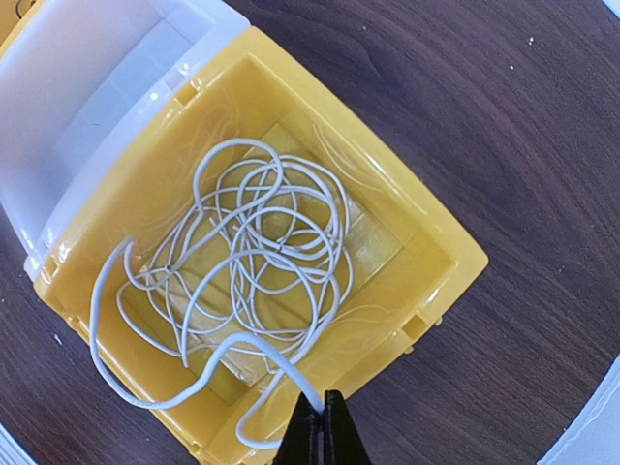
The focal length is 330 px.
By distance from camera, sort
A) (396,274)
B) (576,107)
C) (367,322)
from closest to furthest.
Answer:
(367,322)
(396,274)
(576,107)

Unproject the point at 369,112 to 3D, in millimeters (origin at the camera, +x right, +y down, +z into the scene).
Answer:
(31, -67, 179)

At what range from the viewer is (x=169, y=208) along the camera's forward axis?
151 millimetres

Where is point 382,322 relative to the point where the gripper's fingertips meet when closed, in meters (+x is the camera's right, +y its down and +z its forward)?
(0.022, -0.022, 0.020)

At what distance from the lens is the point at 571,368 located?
17.7cm

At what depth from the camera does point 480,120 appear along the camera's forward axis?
17.7 cm

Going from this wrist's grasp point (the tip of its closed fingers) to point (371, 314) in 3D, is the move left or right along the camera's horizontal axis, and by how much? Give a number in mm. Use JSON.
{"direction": "right", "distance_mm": 22}

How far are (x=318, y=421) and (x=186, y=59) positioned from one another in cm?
12.5

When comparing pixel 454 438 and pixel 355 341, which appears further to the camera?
pixel 454 438

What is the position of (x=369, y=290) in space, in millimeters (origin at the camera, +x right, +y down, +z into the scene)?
(28, 31, 166)

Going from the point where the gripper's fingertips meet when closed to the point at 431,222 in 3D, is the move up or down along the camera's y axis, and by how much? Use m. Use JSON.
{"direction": "up", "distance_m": 0.057}

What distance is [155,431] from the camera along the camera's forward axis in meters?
0.185

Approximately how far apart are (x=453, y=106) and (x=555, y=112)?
3.25 inches

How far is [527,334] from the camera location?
0.178 meters

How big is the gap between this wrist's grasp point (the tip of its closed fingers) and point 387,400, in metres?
0.111

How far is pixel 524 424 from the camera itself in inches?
7.01

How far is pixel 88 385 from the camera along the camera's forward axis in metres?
0.186

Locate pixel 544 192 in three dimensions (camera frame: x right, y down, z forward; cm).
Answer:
(14.9, -2.5, 17.6)

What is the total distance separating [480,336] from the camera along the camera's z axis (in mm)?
179

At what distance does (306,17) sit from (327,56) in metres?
0.033

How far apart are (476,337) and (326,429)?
0.146 m

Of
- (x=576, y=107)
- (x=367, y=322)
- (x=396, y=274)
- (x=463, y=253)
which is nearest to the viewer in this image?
(x=463, y=253)

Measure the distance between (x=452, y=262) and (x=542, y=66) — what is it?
0.616 feet

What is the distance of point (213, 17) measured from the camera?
0.102 meters

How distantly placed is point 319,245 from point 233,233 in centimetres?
4.7

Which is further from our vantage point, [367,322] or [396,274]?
[396,274]

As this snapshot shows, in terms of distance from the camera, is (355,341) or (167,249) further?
(167,249)
